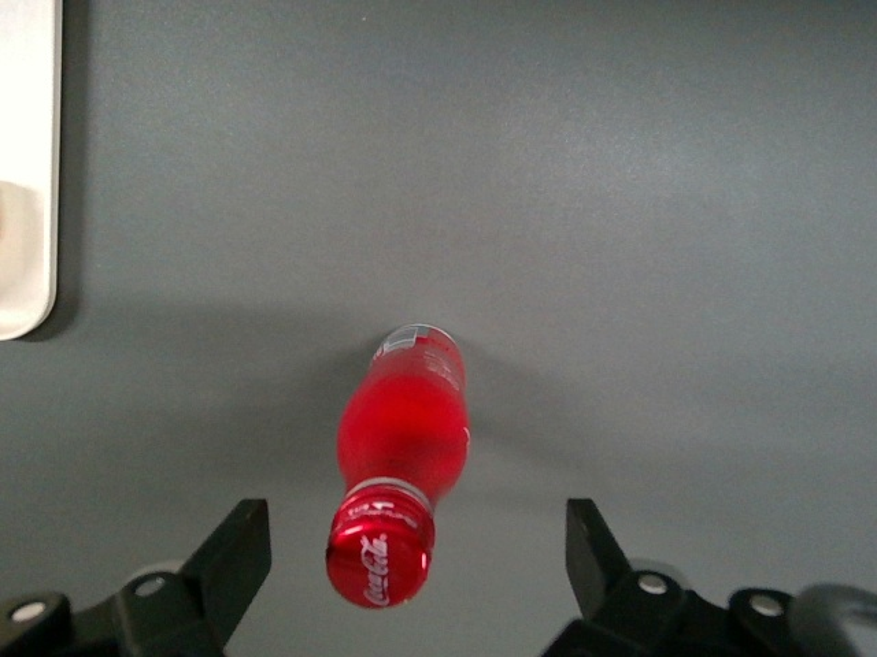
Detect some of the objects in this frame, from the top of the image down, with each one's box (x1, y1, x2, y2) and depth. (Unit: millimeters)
- white plastic tray: [0, 0, 62, 339], 264 mm
- red Coca-Cola bottle: [326, 324, 469, 608], 169 mm

